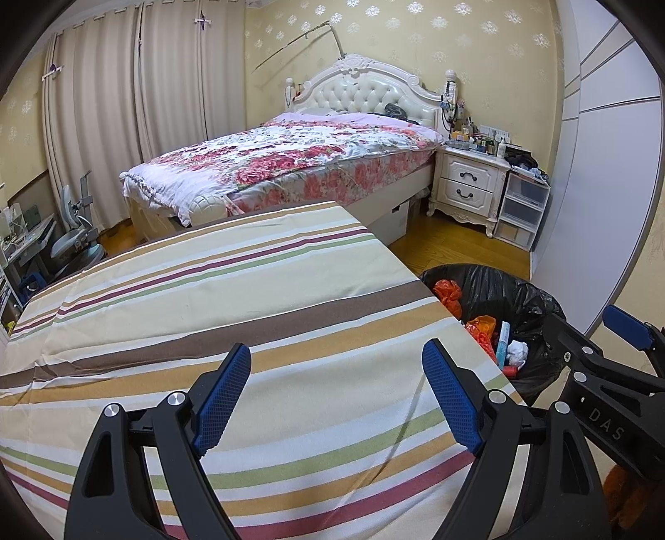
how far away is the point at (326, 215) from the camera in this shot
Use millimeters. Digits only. 403
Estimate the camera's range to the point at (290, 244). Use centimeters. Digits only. 33.7
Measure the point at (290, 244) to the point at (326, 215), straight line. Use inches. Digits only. 3.9
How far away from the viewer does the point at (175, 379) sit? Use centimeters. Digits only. 17.7
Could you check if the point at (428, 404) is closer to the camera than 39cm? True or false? true
